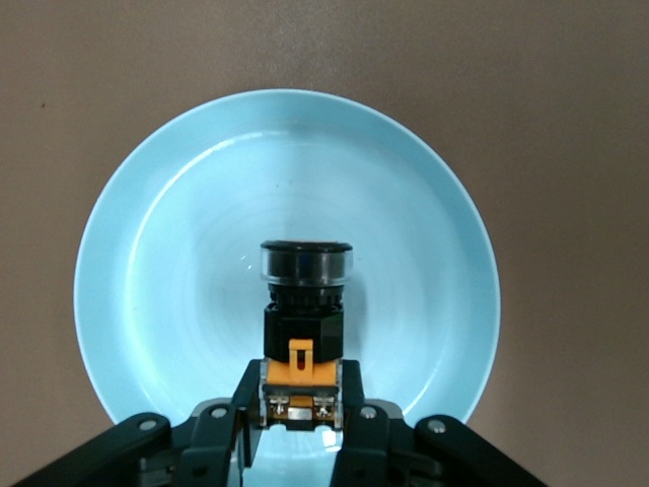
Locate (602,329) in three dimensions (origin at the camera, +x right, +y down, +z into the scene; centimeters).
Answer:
(12.9, 3.8, 18.2)

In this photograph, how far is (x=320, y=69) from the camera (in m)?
0.18

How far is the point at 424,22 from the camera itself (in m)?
0.18

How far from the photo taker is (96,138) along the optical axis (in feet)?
0.63

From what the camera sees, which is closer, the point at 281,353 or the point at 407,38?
the point at 281,353

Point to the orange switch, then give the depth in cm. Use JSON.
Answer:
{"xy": [303, 304], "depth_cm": 13.7}

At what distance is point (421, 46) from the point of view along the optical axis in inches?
7.12

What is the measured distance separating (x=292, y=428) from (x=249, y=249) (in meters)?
0.08

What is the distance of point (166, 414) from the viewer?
0.19 metres

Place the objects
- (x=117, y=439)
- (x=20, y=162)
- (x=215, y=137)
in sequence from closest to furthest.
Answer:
1. (x=117, y=439)
2. (x=215, y=137)
3. (x=20, y=162)

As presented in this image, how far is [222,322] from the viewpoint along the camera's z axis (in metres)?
0.19

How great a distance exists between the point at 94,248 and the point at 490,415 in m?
0.20

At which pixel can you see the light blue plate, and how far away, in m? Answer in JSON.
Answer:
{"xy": [182, 255], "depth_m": 0.185}

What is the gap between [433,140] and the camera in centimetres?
18.3

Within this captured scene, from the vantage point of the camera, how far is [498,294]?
6.48 inches

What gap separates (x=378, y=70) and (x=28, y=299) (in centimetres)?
20.9

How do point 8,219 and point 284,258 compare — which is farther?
point 8,219

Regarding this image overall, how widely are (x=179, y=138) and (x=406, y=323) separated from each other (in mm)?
132

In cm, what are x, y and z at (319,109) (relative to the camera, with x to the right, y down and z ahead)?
(-0.3, -6.0, 16.8)
